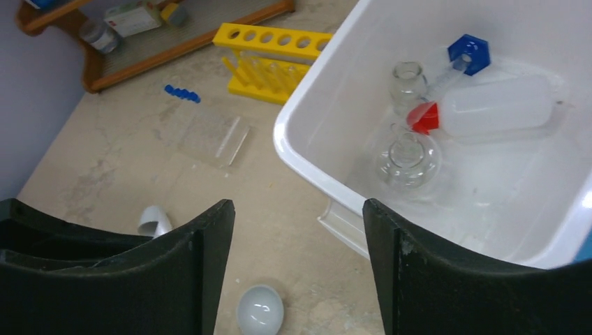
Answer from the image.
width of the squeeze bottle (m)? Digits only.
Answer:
0.059
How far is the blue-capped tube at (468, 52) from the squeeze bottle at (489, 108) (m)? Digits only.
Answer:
0.089
